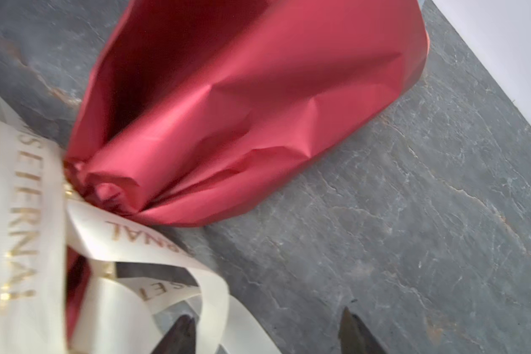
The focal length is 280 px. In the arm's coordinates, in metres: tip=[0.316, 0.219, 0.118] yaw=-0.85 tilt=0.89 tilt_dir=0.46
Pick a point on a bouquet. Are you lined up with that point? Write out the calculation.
Bouquet: pixel (269, 40)
Spot straight below the gripper: (215, 310)
Gap right in the image ≈ 0.005 m
Gap up in the image ≈ 0.122 m
Image right, in the arm's axes = (cos(yaw), sin(yaw)) = (cos(-0.85), sin(-0.85)) = (0.660, -0.751)
Image up, in the arm's axes = (-sin(yaw), cos(yaw)) = (0.751, 0.660)
Move = gap right × image right + gap up × image up = 0.005 × (0.660, -0.751) + 0.122 × (0.751, 0.660) = (0.095, 0.077) m
New position = tip + move = (0.316, 0.219) + (0.095, 0.077) = (0.411, 0.296) m
Distance to move = √(0.095² + 0.077²) = 0.122 m
Lined up (within 0.02 m)? 0.122 ≥ 0.02, so no
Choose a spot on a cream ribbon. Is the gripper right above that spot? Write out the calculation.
Cream ribbon: pixel (37, 217)
Spot straight below the gripper: (215, 310)
Gap right in the image ≈ -0.083 m
Gap up in the image ≈ 0.037 m
Image right, in the arm's axes = (cos(yaw), sin(yaw)) = (cos(-0.85), sin(-0.85)) = (0.660, -0.751)
Image up, in the arm's axes = (-sin(yaw), cos(yaw)) = (0.751, 0.660)
Move = gap right × image right + gap up × image up = -0.083 × (0.660, -0.751) + 0.037 × (0.751, 0.660) = (-0.027, 0.087) m
New position = tip + move = (0.316, 0.219) + (-0.027, 0.087) = (0.289, 0.306) m
Distance to move = √((-0.027)² + 0.087²) = 0.091 m
Lined up (within 0.02 m)? 0.091 ≥ 0.02, so no
